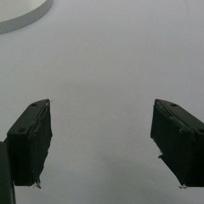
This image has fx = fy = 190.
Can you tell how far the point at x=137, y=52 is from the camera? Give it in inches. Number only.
8.5

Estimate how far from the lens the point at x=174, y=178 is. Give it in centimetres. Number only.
13.6

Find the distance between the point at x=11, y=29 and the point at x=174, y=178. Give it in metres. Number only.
0.245

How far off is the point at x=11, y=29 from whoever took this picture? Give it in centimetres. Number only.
23.0

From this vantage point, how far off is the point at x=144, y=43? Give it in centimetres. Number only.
22.5

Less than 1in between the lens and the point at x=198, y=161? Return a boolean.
False

